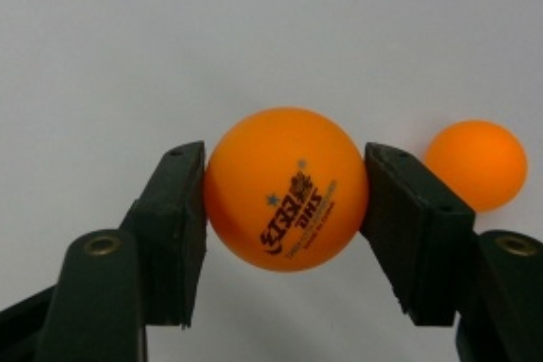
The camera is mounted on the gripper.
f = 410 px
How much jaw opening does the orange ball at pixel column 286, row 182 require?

Roughly 3.4 cm.

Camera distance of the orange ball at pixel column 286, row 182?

It's 7.4 cm away.

